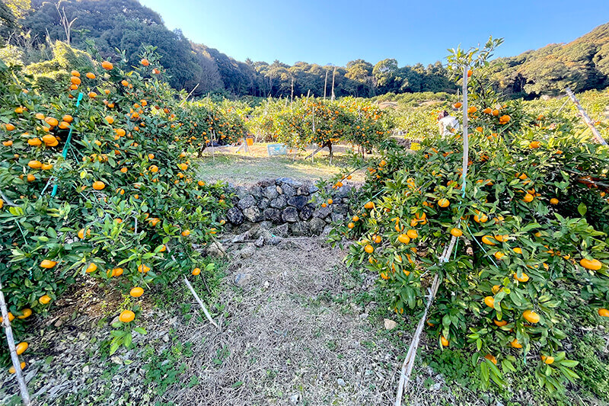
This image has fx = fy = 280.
Compare the depth of the bamboo pole at [200, 302] and the wooden stake at [441, 260]; which is closer to the camera? Answer in a sentence. -> It looks like the wooden stake is nearer.
Measure the wooden stake at [441, 260] for me, longest side. Tell me briefly. -> Somewhere around 198 centimetres.
If you stretched a string from the wooden stake at [441, 260] straight to the bamboo pole at [200, 302], how long would it be? Tell me briefly. -> Around 160 centimetres, point to point.
